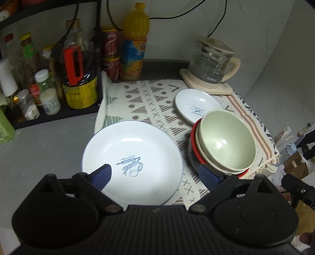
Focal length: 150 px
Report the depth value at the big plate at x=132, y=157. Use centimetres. 32.4 centimeters
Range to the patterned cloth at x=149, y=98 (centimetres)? 46.8 centimeters
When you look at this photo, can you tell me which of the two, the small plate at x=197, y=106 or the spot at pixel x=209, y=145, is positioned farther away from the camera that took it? The small plate at x=197, y=106
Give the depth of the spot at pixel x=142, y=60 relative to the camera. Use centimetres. 46.2 centimeters
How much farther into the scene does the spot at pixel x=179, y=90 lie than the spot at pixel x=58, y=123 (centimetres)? 16.8 centimeters
